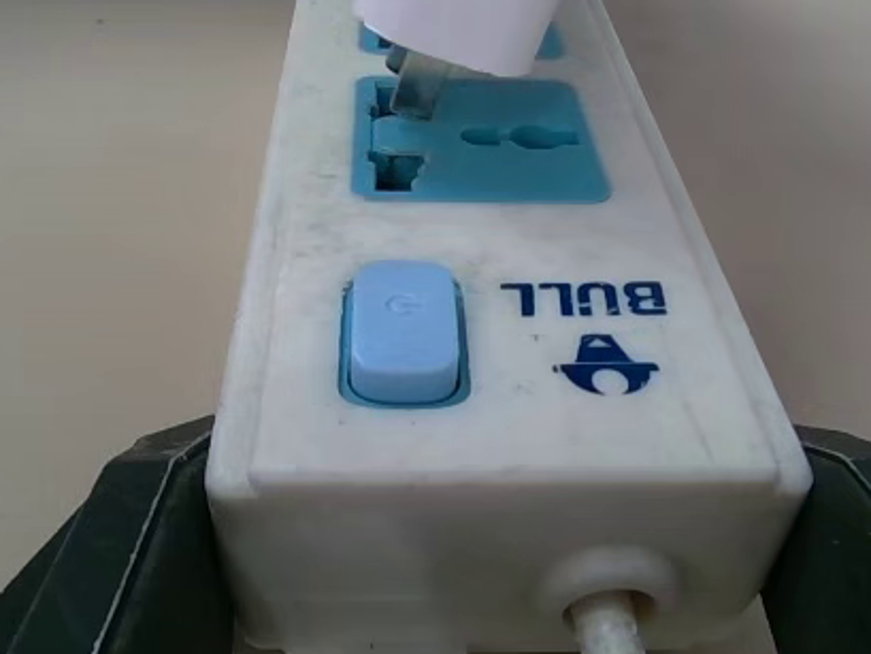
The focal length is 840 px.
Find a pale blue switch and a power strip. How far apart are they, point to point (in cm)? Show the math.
Pale blue switch: at (401, 303), depth: about 8.2 cm
Power strip: at (520, 416), depth: about 7.8 cm
Difference in the image plane: about 1.5 cm
Depth difference = 8.2 - 7.8 = 0.4 cm
Straight-line distance = sqrt(difference in the image plane^2 + depth difference^2) = sqrt(1.5^2 + 0.4^2) = 1.6 cm
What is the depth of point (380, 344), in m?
0.078
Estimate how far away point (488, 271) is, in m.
0.091
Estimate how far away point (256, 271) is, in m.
0.092
